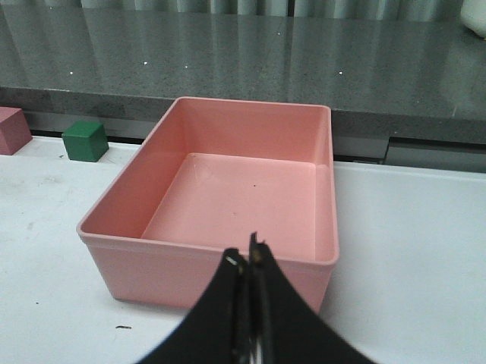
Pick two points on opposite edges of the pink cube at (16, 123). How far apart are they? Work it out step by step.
True size ≈ 7.3 cm
Edges: (16, 108), (16, 151)
Size in the image = 151 - 108 = 43 px
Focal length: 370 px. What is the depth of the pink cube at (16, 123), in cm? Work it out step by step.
Depth = focal length × true size / size in the image = 370 × 7.3 / 43 = 62.8 cm
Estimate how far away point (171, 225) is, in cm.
49.1
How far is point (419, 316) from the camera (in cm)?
38.7
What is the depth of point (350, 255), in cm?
45.4
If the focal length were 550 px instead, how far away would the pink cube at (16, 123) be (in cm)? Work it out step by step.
Depth = focal length × true size / size in the image = 550 × 7.3 / 43 = 93.4 cm
